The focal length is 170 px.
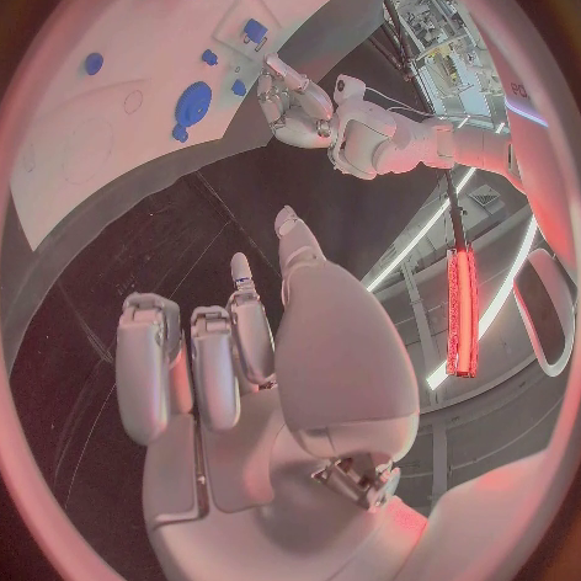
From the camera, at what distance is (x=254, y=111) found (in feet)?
1.118

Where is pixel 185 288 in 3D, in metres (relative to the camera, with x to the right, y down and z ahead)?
(-0.514, -0.006, 0.716)

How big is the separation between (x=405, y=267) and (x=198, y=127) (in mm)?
3137

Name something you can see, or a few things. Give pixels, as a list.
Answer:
- board (95, 155)

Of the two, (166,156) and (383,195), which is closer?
(166,156)

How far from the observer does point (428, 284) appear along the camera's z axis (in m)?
2.364

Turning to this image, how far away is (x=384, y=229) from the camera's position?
1238 mm

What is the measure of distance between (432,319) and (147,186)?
330.5cm

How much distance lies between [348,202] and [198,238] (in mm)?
983

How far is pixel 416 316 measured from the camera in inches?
79.43

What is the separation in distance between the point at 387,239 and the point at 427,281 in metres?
1.985

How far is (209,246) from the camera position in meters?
0.790

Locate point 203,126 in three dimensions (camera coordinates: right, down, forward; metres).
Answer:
(-0.164, -0.251, 0.230)

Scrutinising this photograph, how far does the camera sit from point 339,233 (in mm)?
1182

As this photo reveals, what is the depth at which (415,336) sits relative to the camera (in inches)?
88.10

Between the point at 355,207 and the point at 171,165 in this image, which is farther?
the point at 355,207

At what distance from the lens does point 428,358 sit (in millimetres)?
1628

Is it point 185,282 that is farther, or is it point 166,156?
point 185,282
